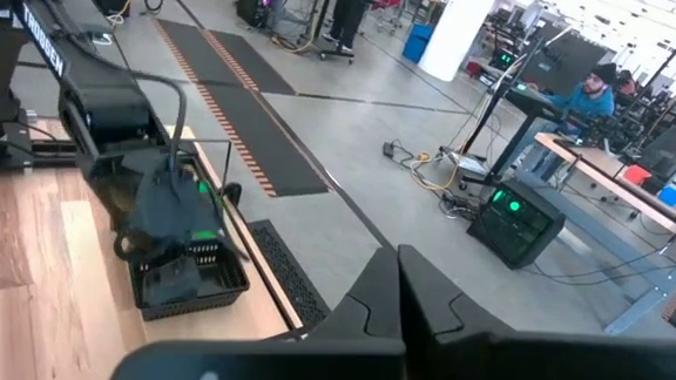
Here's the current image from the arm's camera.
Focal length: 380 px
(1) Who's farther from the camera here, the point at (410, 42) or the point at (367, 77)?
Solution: The point at (410, 42)
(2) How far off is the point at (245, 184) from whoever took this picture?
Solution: Approx. 2.45 m
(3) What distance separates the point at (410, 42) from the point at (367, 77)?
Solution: Approx. 1.61 m
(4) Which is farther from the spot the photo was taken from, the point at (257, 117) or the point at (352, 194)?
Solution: The point at (257, 117)
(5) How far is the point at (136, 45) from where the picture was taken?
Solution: Approx. 3.58 m
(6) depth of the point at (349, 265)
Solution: Approx. 2.18 m
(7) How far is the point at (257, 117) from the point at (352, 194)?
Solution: Approx. 1.12 m
